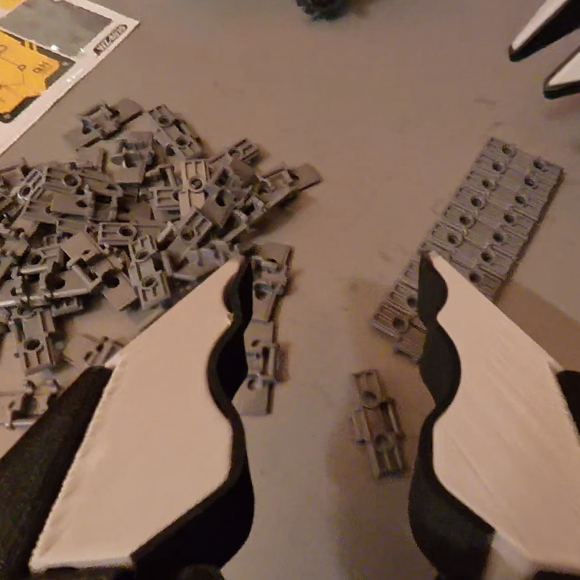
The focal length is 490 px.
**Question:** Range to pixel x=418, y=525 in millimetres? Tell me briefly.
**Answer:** It's 74 millimeters away.

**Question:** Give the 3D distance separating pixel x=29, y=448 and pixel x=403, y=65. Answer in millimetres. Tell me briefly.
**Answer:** roughly 263 millimeters

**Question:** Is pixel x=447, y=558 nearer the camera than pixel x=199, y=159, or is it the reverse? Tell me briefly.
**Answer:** Pixel x=447, y=558 is in front.

